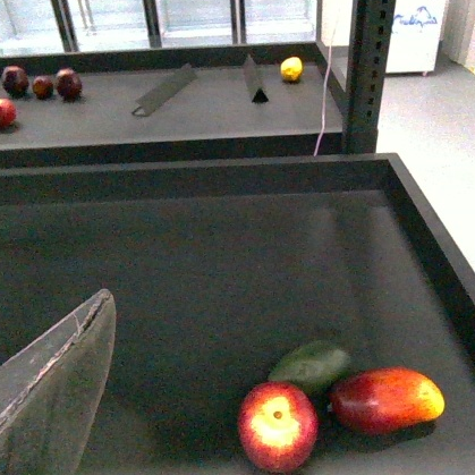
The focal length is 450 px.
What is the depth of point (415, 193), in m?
0.783
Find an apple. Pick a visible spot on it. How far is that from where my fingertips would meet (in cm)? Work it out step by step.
Where the fingertips would meet: at (298, 309), depth: about 10.0 cm
Apple: at (277, 425), depth: about 43.2 cm
Forward = object depth - fingertip depth = 43.2 - 10.0 = 33.2 cm
Right of the fingertips: about 0.6 cm
Down from the fingertips: about 18.6 cm
Straight-line distance = sqrt(forward^2 + right^2 + down^2) = sqrt(33.2^2 + 0.6^2 + 18.6^2) = 38.1 cm
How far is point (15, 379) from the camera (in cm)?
7.0
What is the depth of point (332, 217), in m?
0.833
